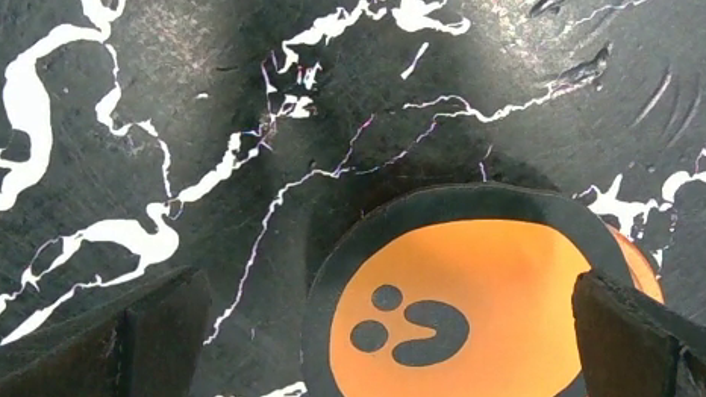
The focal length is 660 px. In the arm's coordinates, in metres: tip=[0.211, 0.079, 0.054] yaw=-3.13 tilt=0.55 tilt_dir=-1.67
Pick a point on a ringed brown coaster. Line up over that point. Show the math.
Ringed brown coaster: pixel (440, 334)
Spot straight below the gripper: (386, 281)
Error right in the image ~ 0.012 m
Error up in the image ~ -0.011 m
Image right, in the arm's axes = (cos(yaw), sin(yaw)) = (cos(-3.13), sin(-3.13)) = (-1.000, -0.012)
Image up, in the arm's axes = (-sin(yaw), cos(yaw)) = (0.012, -1.000)
Move = error right * image right + error up * image up = 0.012 * (-1.000, -0.012) + (-0.011) * (0.012, -1.000) = (-0.012, 0.011) m
New position = tip + move = (0.211, 0.079) + (-0.012, 0.011) = (0.199, 0.090) m
Distance to move = sqrt((-0.012)**2 + 0.011**2) = 0.016 m
Lined up to begin with (within 0.02 m)? 0.016 < 0.02, so yes
